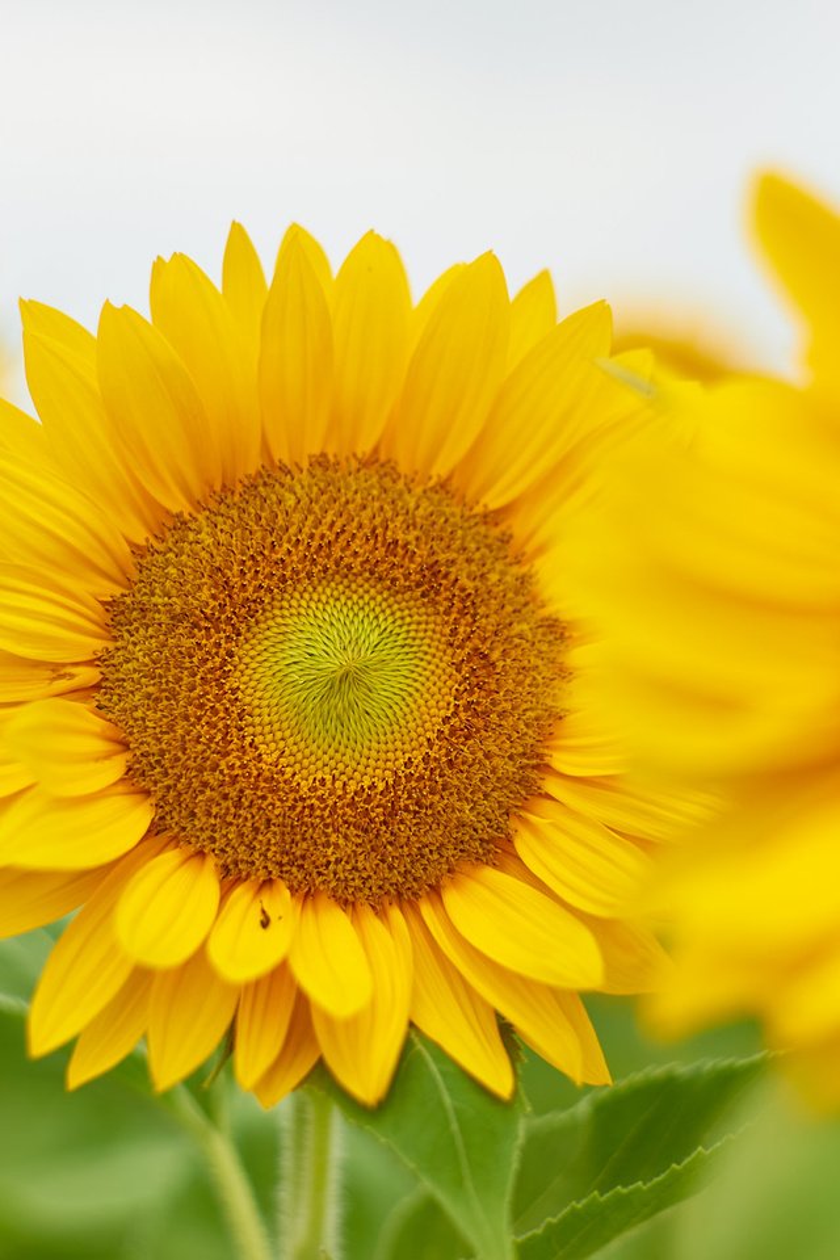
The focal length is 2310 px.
Prompt: What depth would a depth sensor at the camera report for the yellow sunflower petal at pixel x=295, y=360? No need to be exact. Spell it out.
Response: four hundred ninety-eight millimetres

Prompt: what is distance between the sunflower center disc at pixel x=335, y=679 and the yellow sunflower petal at pixel x=295, y=360
No need to be exact. Spell it out.
Response: sixty-nine millimetres

Prompt: distance point x=576, y=435 and point x=427, y=622
No need to be exact. Spell it out.
Response: fifty-three millimetres

Prompt: I need the actual distance from point x=689, y=675 to point x=500, y=370, not the on-screen one. No need to be exact. Spell it out.
Response: one hundred sixty millimetres

Prompt: depth from camera for the sunflower center disc at pixel x=335, y=679
No need to be exact. Spell it out.
Response: four hundred ninety-seven millimetres

Prompt: From where this photo was taken, how far away is point x=427, y=622? No need to be exact. Spell it out.
Response: five hundred eleven millimetres

